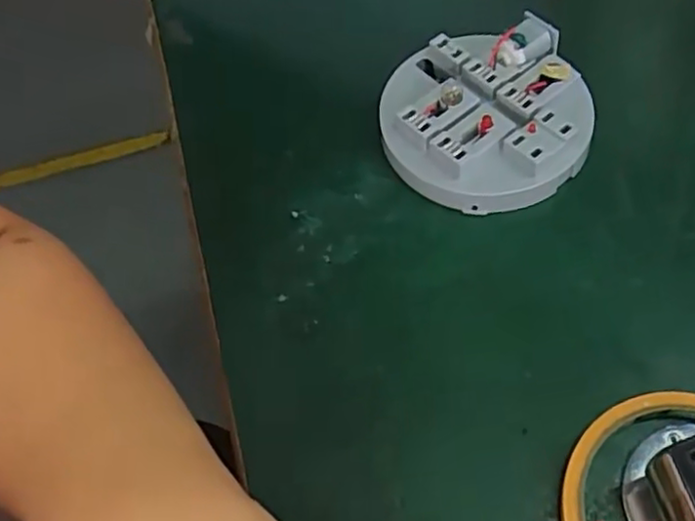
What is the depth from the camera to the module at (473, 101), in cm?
32.8
